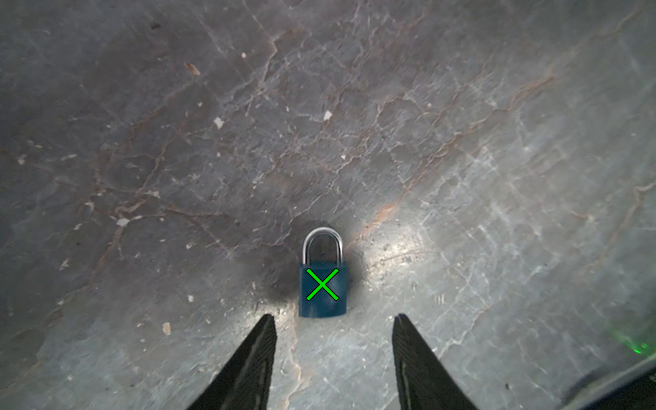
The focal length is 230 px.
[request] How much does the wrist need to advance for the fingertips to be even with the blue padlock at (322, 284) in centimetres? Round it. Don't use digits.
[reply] two centimetres
